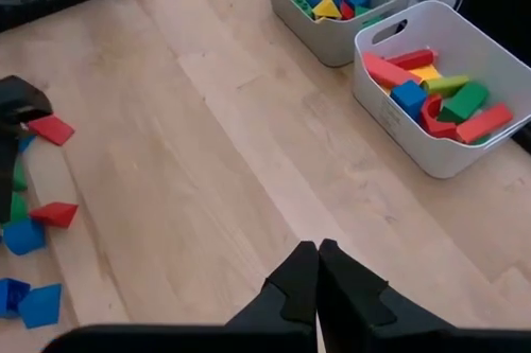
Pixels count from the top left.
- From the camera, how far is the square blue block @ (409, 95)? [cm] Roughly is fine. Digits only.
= 38
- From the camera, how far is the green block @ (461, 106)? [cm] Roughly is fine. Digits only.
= 41
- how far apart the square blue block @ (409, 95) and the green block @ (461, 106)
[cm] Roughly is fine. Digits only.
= 8
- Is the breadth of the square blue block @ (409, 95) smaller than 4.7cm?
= yes
